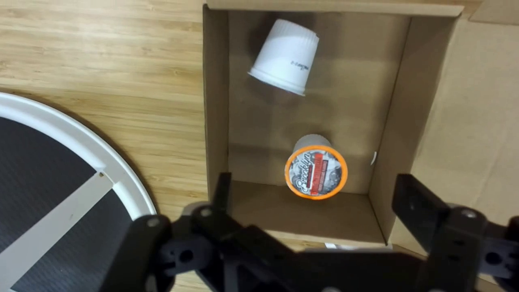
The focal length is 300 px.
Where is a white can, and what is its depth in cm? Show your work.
Location: (285, 59)
Edge pixels: (275, 86), (298, 25)
Size in pixels = sqrt((298 - 275)**2 + (86 - 25)**2) = 65 px
Real size ~ 4.5 cm
Depth = focal length * real size / size in pixels = 300 * 4.5 / 65 = 20.8 cm
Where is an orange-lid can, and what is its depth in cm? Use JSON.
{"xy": [316, 172], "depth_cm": 24.3}
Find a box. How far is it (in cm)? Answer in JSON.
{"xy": [409, 122], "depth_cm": 21.3}
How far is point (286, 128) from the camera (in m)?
0.280
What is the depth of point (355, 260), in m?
0.092
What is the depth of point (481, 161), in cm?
18.7
